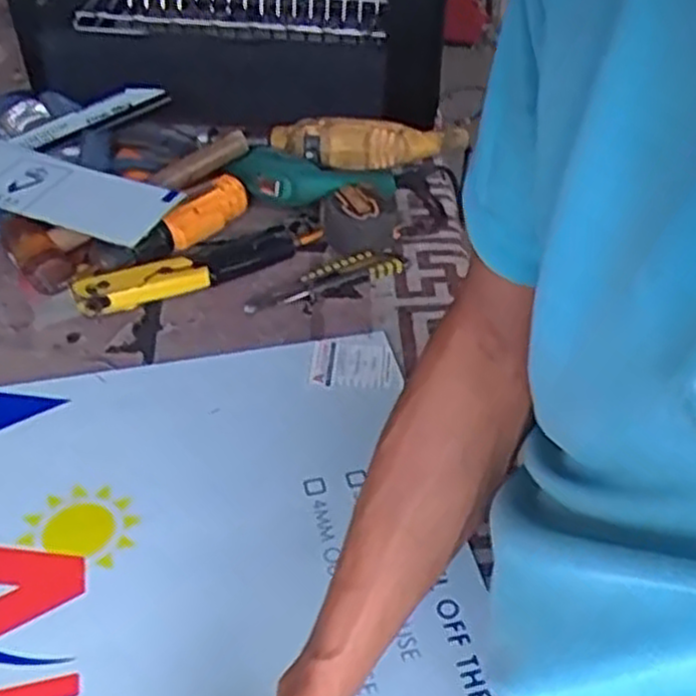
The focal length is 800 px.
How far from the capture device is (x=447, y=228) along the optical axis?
36.64 inches

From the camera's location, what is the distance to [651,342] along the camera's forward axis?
0.23 metres

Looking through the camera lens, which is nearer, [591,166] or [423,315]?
[591,166]

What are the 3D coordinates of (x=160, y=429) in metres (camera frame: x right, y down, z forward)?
(-0.164, 0.071, 0.702)

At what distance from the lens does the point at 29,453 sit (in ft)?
2.23

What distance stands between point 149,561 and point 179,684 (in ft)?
0.34

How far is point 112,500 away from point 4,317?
0.885 feet

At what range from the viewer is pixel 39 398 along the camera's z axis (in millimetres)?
725

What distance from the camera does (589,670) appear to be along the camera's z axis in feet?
0.88

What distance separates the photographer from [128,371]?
747mm

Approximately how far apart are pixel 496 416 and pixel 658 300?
0.19 m

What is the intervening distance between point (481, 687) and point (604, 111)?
0.42 meters

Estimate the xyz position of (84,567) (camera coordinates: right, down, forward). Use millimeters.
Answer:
(-198, 166, 604)

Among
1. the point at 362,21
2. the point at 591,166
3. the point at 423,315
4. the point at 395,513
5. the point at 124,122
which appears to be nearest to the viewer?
the point at 591,166

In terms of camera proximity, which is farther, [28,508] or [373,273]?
[373,273]

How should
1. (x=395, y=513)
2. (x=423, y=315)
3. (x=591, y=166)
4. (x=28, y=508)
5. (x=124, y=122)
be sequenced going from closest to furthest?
1. (x=591, y=166)
2. (x=395, y=513)
3. (x=28, y=508)
4. (x=423, y=315)
5. (x=124, y=122)

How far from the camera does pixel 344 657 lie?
1.384 feet

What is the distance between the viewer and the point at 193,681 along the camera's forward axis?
543 mm

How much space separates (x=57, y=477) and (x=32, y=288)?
0.25 m

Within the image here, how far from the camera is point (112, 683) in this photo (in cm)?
53.9

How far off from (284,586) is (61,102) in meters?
0.67

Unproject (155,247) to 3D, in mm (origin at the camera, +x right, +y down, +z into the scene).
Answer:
(-203, -105, 847)
